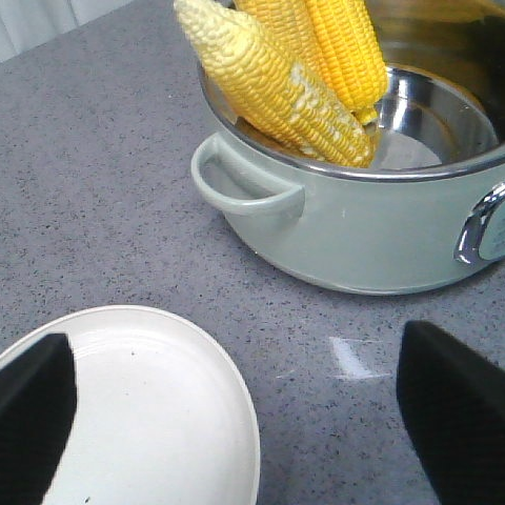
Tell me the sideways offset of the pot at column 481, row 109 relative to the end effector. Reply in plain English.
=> 18.6 cm right or so.
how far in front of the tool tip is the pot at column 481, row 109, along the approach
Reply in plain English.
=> The pot at column 481, row 109: 28.9 cm.
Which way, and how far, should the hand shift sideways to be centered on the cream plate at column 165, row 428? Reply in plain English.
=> My estimate is 4.1 cm left.
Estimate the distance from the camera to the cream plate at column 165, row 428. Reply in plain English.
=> Estimated at 32.4 cm.
